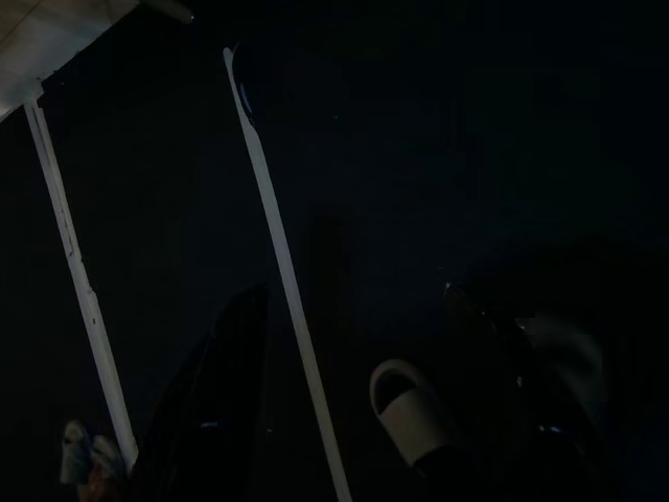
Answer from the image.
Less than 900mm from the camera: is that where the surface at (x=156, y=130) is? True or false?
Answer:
true
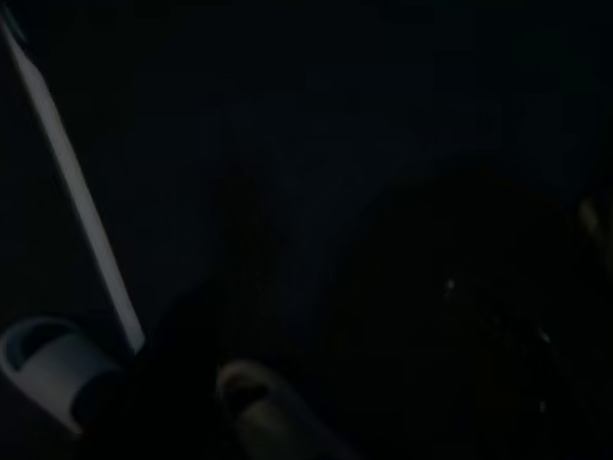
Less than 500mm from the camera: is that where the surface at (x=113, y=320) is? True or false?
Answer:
false
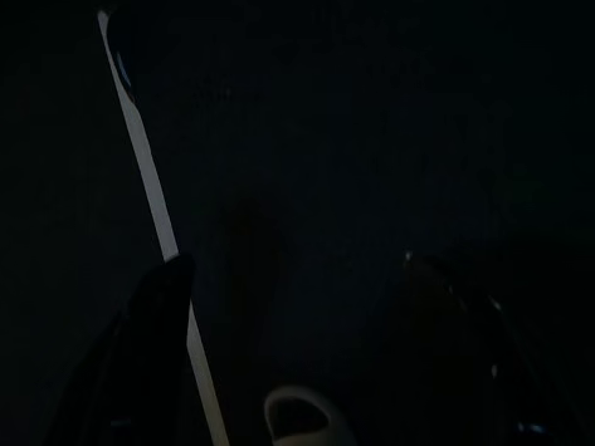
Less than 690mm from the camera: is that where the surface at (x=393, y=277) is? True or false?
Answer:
true
